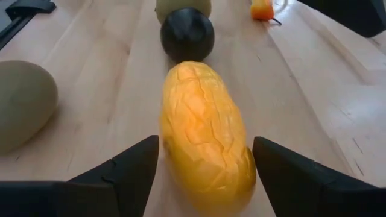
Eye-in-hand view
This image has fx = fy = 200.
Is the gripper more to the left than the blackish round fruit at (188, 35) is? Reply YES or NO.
NO.
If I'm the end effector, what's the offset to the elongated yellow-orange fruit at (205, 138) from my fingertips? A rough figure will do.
Using the gripper's own axes, the move from the fingertips to the elongated yellow-orange fruit at (205, 138) is 0.00 m to the left, 0.01 m up and 0.01 m back.
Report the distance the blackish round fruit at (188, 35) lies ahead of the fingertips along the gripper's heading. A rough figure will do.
The remaining forward travel before the fingers are even with the blackish round fruit at (188, 35) is 0.11 m.
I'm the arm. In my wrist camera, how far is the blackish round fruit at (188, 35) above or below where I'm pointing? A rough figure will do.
The up/down move of the end effector in its own frame that lines it up with the blackish round fruit at (188, 35) is 0.06 m up.
